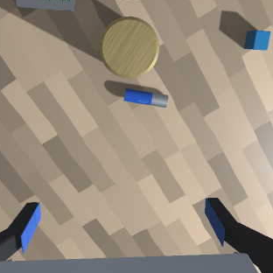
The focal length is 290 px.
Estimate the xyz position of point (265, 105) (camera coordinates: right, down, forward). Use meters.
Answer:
(0.223, -0.054, 0.498)

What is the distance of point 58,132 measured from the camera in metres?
0.486

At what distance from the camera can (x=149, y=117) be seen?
0.490 m

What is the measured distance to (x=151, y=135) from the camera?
0.499m

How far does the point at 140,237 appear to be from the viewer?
560 millimetres

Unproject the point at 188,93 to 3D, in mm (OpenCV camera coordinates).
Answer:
(87, -73, 482)

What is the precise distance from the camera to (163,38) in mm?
453

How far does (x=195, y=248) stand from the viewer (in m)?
0.578

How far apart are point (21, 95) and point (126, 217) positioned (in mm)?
287

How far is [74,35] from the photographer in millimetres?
442

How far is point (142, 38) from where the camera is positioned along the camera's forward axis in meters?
0.346

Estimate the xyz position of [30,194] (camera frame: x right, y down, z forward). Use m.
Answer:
(-0.190, 0.104, 0.516)

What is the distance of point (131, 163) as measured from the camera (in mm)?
512

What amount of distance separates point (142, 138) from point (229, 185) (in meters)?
0.190
